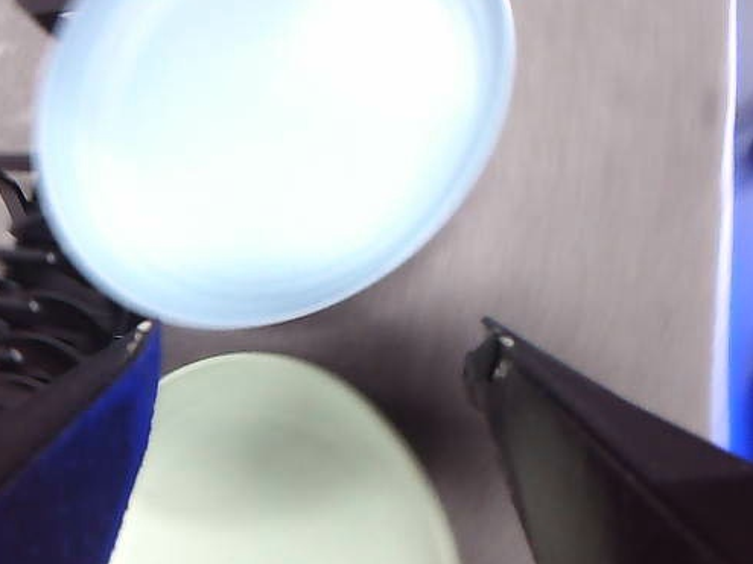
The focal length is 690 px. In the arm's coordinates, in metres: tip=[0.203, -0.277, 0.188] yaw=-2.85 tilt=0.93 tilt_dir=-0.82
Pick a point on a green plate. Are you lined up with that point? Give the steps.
Green plate: pixel (271, 468)
Spot straight below the gripper: (567, 459)
Offset right in the picture ≈ -0.130 m
Offset up in the picture ≈ 0.002 m
Picture right, in the arm's axes = (cos(yaw), sin(yaw)) = (cos(-2.85), sin(-2.85)) = (-0.958, -0.287)
Picture up, in the arm's axes = (-sin(yaw), cos(yaw)) = (0.287, -0.958)
Move = offset right × picture right + offset up × picture up = -0.130 × (-0.958, -0.287) + 0.002 × (0.287, -0.958) = (0.125, 0.035) m
Goal = tip + move = (0.203, -0.277) + (0.125, 0.035) = (0.328, -0.242) m
Length of the move = √(0.125² + 0.035²) = 0.130 m
Lined up (within 0.02 m)? 0.130 ≥ 0.02, so no
